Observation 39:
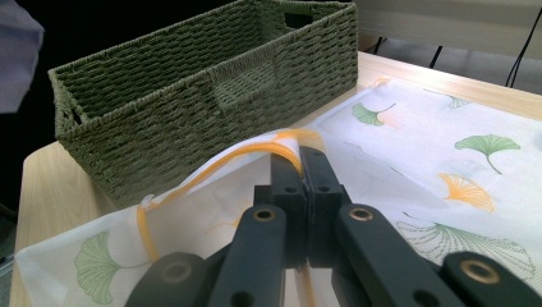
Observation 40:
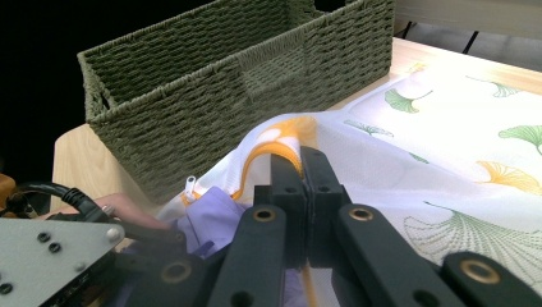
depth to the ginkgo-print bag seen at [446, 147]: 28.9 cm.
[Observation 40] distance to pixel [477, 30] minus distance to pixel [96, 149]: 65.2 cm.
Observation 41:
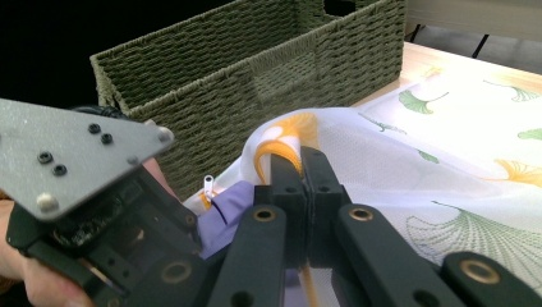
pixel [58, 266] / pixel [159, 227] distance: 5.0 cm.
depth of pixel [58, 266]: 13.6 cm.
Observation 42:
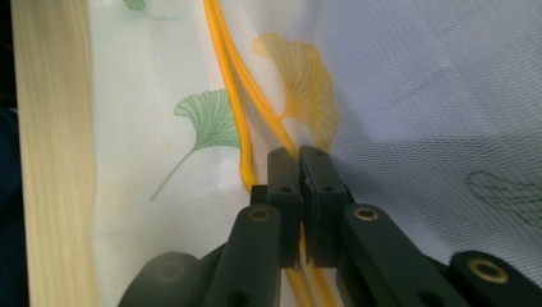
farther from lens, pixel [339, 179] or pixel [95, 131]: Pixel [95, 131].
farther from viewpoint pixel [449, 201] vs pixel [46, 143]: Pixel [46, 143].
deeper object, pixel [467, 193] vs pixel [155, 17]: Pixel [155, 17].
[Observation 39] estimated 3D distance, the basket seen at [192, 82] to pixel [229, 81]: 4.9 cm.
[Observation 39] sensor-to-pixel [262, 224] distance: 6.7 cm.
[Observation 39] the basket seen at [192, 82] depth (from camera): 28.6 cm.
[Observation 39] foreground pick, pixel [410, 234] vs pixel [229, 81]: Pixel [410, 234].
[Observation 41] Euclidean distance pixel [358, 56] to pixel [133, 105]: 37.9 cm.
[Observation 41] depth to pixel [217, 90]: 28.1 cm.
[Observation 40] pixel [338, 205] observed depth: 7.8 cm.
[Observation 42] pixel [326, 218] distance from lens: 7.5 cm.
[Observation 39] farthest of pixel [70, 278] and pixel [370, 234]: Pixel [70, 278].
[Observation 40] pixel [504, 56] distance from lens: 127.3 cm.
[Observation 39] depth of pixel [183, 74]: 52.9 cm.
